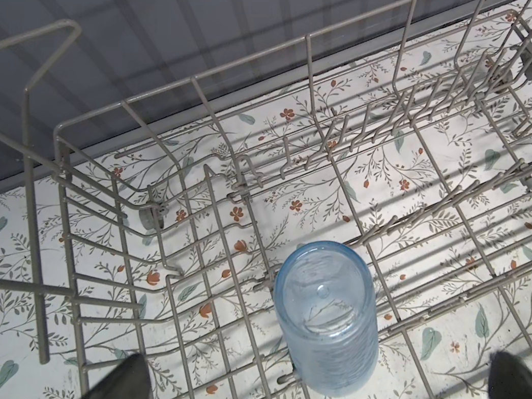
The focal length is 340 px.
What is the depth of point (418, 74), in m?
0.495
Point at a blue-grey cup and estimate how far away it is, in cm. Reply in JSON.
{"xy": [325, 326], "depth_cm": 20.8}
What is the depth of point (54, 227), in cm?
43.2
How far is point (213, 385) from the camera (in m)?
0.358
